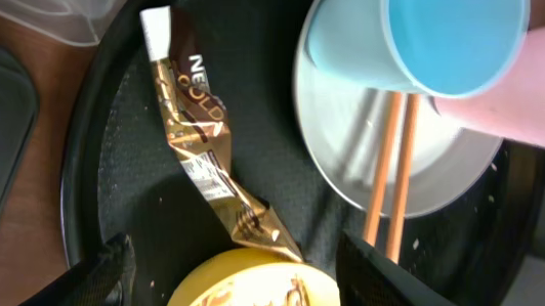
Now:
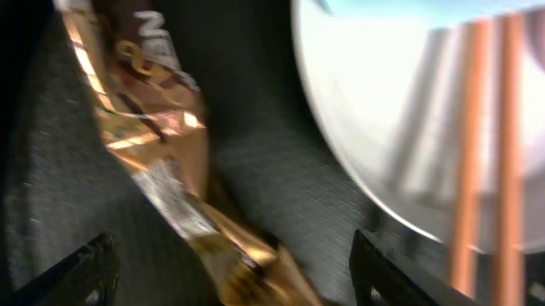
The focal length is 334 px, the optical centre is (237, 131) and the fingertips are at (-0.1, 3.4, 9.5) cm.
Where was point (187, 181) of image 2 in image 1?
[220, 165]
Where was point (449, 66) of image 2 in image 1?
[379, 103]
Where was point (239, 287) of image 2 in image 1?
[243, 229]
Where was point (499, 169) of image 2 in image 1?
[399, 169]
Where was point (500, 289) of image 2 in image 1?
[391, 239]
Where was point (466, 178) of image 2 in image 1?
[381, 173]
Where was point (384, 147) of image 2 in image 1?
[336, 151]
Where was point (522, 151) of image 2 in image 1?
[412, 160]
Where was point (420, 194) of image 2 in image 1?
[355, 181]
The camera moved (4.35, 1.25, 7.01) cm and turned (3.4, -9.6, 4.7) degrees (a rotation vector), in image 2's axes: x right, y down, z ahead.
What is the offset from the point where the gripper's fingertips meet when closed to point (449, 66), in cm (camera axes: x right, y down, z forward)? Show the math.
In image 1: (379, 103)
Lens distortion: small
Corrected for the turn = (379, 103) rotated by (-3.4, 9.6, -4.7) degrees = (448, 106)
Shift in y = 106 - 66 = 40 px
Pixels from centre = 106 - 131 = -25 px
Depth = (focal length · move down - pixels from centre · move ahead) / shift = (334 · 1.25 - (-25) · 7.01) / 40 = (417.5 - (-175.25)) / 40 = 592.75 / 40 = 14.8 cm
Right of the camera ≈ 9.5 cm
Down from the camera ≈ -3.0 cm
Offset = (right, down, depth) - fingertips = (9.5, -3.0, 14.8) - (-0.1, 3.4, 9.5) = (9.6, -6.4, 5.3) cm
Between the fingers? no
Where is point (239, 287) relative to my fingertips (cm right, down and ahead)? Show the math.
In image 1: (243, 229)
Lens distortion: small
Corrected for the turn = (243, 229) rotated by (-3.4, 9.6, -4.7) degrees = (310, 250)
Shift in x = 310 - 239 = 71 px
Pixels from centre = 310 - 237 = 73 px
Depth = (focal length · move right - pixels from centre · move ahead) / shift = (334 · 4.35 - 73 · 7.01) / 71 = (1452.9 - 511.73) / 71 = 941.17 / 71 = 13.3 cm
Right of the camera = (x - centre x) · depth / focal length = (239 - 237) · 13.3 / 334 = 0.1 cm
Down from the camera = (y - centre y) · depth / focal length = (287 - 131) · 13.3 / 334 = 6.2 cm
Offset = (right, down, depth) - fingertips = (0.1, 6.2, 13.3) - (-0.1, 3.4, 9.5) = (0.2, 2.8, 3.8) cm
Between the fingers? no
